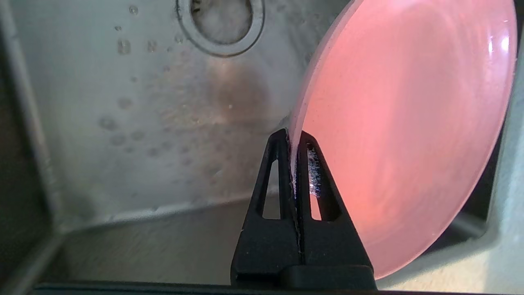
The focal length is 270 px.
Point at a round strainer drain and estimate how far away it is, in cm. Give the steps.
Location: (221, 23)
Edges: (182, 28), (262, 28)
Size in pixels = 262 - 182 = 80 px
True size ≈ 10.3 cm
Distance from the camera = focal length · true size / size in pixels = 270 · 10.3 / 80 = 34.8 cm
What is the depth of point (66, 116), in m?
0.297
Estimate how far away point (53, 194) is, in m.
0.311
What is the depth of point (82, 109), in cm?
30.1
